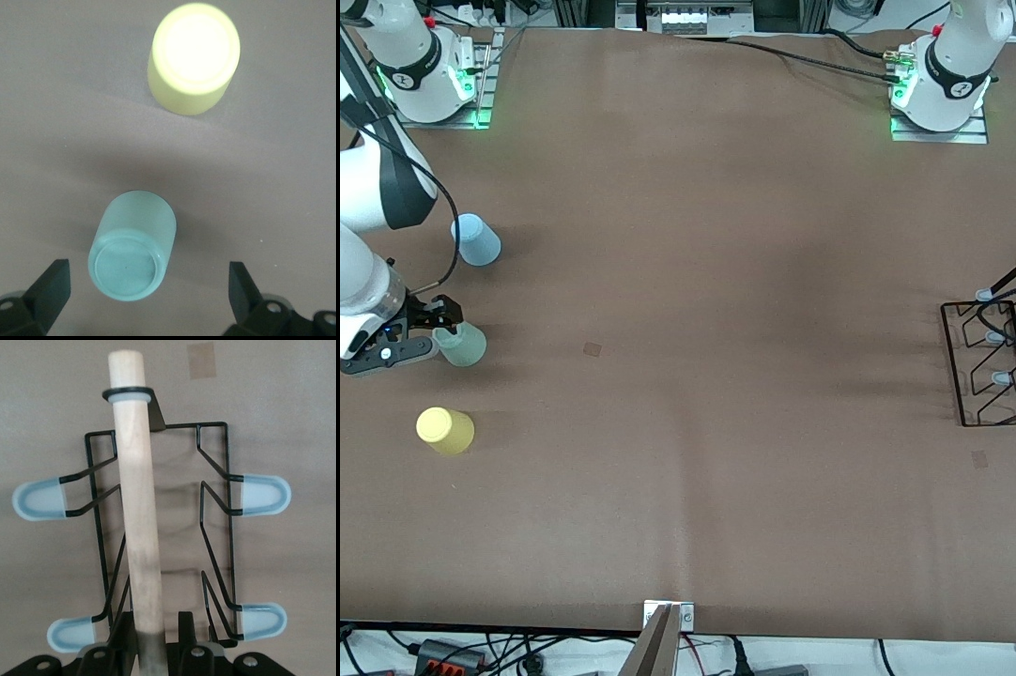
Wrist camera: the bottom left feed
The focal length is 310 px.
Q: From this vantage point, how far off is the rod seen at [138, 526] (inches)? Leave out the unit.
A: 4.8
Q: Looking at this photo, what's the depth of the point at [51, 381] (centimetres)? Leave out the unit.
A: 28.4
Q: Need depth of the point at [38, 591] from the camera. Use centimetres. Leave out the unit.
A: 32.2
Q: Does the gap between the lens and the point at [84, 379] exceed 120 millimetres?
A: Yes
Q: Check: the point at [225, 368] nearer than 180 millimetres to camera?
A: No
